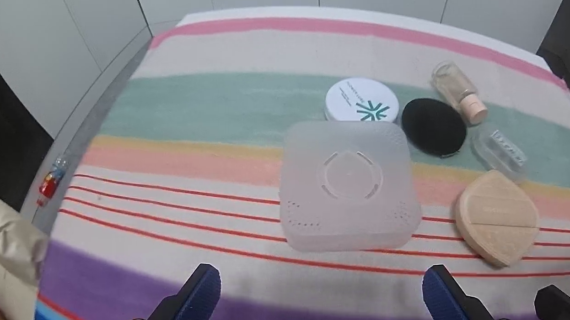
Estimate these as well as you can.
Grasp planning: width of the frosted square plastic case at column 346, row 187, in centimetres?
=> about 7.7 centimetres
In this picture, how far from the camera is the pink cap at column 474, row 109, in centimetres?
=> about 19.9 centimetres
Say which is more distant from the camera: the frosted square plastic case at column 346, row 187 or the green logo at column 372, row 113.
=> the green logo
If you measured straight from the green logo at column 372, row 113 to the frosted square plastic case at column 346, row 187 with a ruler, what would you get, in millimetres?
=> about 70 millimetres
